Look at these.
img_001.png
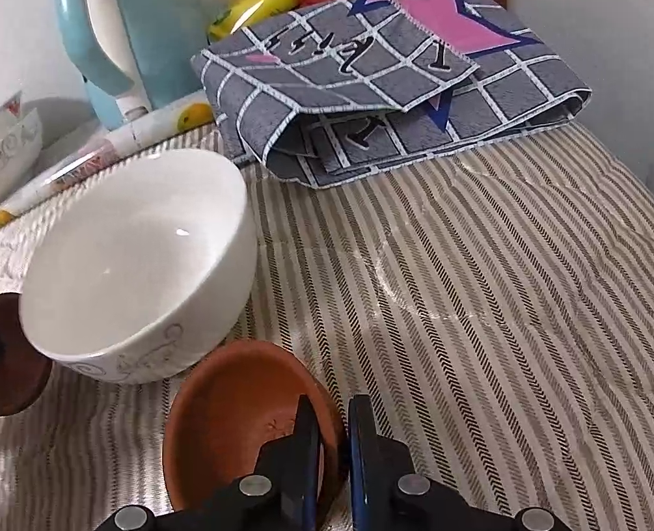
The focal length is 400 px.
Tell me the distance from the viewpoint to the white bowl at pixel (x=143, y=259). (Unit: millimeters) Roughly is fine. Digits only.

201

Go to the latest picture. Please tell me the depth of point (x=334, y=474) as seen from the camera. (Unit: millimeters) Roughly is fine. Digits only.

97

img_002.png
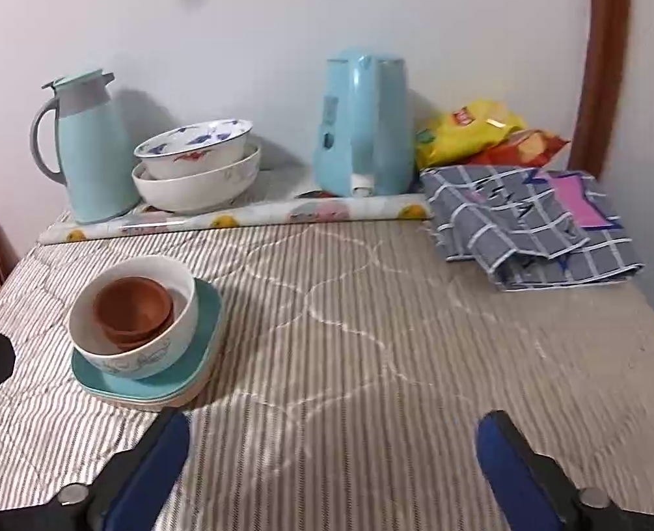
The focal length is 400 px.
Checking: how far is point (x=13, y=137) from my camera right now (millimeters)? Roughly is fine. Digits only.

594

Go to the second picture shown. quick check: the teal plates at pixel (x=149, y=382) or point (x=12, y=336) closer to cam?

teal plates at pixel (x=149, y=382)

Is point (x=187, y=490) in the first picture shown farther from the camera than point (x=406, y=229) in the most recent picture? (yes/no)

no

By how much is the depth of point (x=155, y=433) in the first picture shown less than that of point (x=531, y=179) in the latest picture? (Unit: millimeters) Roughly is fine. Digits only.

305

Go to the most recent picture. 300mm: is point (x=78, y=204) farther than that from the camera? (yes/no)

yes

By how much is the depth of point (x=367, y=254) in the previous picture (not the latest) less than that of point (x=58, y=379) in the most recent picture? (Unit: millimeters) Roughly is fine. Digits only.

131

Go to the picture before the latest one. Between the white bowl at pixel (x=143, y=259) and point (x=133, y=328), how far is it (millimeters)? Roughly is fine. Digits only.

40

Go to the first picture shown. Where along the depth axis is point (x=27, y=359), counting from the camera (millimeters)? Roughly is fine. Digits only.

159

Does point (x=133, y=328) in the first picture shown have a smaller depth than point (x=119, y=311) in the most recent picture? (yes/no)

yes

